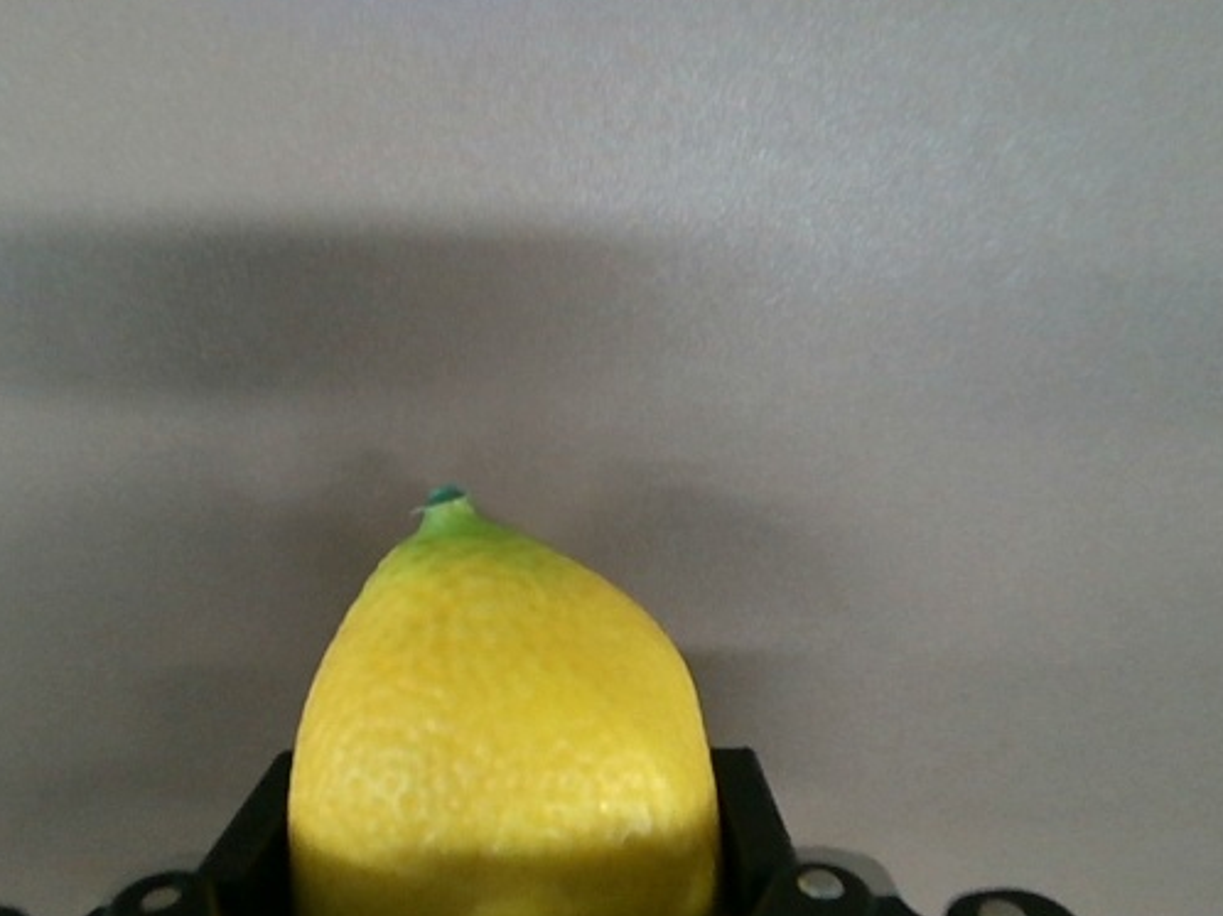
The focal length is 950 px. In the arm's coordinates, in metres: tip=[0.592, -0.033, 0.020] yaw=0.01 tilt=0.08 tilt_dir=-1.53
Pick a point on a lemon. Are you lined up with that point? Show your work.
Lemon: pixel (502, 779)
Where the gripper would land: (518, 784)
Gap right in the image ≈ 0.000 m
Gap up in the image ≈ 0.026 m
Image right, in the arm's axes = (cos(yaw), sin(yaw)) = (cos(0.01), sin(0.01)) = (1.000, 0.010)
Image up, in the arm's axes = (-sin(yaw), cos(yaw)) = (-0.010, 1.000)
Move = gap right × image right + gap up × image up = 0.000 × (1.000, 0.010) + 0.026 × (-0.010, 1.000) = (0.000, 0.026) m
Goal = tip + move = (0.592, -0.033) + (0.000, 0.026) = (0.592, -0.007) m
Distance to move = √(0.000² + 0.026²) = 0.026 m
Lined up (within 0.02 m)? 0.026 ≥ 0.02, so no
